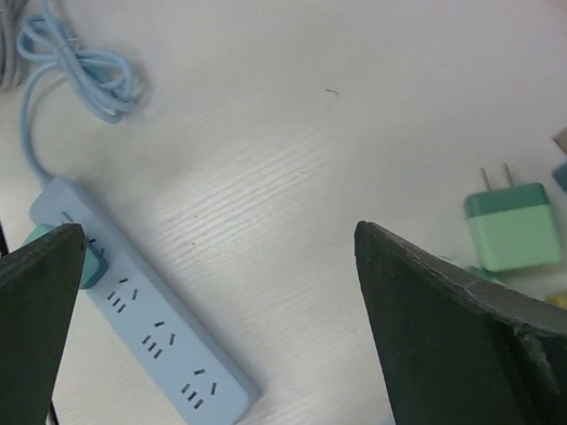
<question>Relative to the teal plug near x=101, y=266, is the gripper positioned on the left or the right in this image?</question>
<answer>Right</answer>
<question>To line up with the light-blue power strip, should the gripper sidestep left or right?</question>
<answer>Left</answer>
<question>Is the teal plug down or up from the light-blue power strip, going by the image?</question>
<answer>Up</answer>
